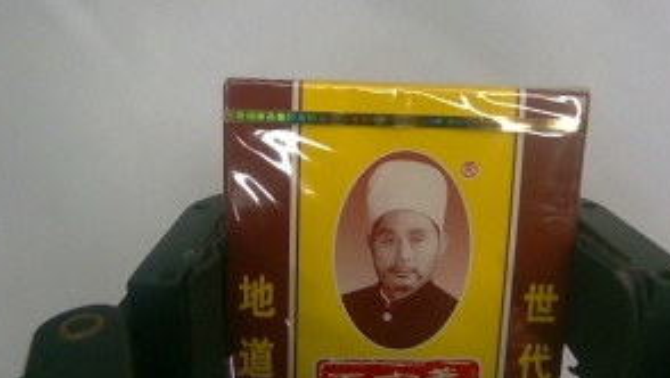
The point at <502, 67>: less than 34 centimetres from camera?
Yes.
Which has more distance from the camera: the point at <162, 340> or the point at <103, 149>?
The point at <103, 149>.
Say which is more distant from the camera: the point at <627, 358> or the point at <12, 23>.
The point at <12, 23>.
In this picture, how far from the camera is the point at <582, 69>?
About 17.9 centimetres.
Estimate the distance between the camera and the point at <201, 105>.
About 17.7 centimetres.
Find the real distance, not the image one, between the point at <502, 67> and the point at <162, 340>.
About 15.5 centimetres.
